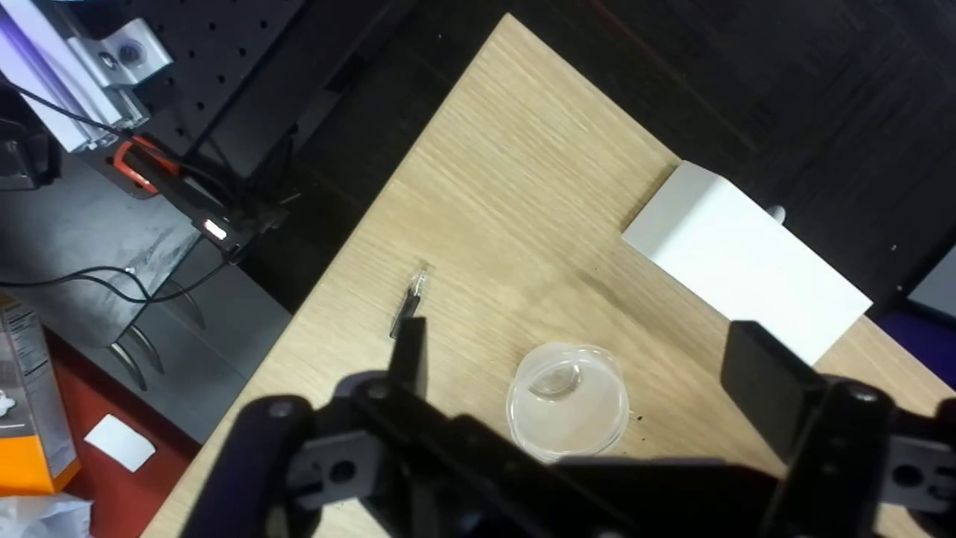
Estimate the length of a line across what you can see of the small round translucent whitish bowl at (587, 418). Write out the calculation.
Physical size ~ 9.5 cm
Edge pixels: (506, 410), (626, 389)
Size in pixels = sqrt((626 - 506)**2 + (410 - 389)**2) = 122 px
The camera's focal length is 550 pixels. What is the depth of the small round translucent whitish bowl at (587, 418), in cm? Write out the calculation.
Distance = focal length * physical size / size in pixels = 550 * 9.5 / 122 = 42.8 cm
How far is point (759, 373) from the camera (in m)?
0.142
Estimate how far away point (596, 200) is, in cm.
44.5
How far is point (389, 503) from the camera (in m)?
0.111
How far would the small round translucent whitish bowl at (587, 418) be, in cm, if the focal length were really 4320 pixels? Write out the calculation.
Distance = focal length * physical size / size in pixels = 4320 * 9.5 / 122 = 336.4 cm
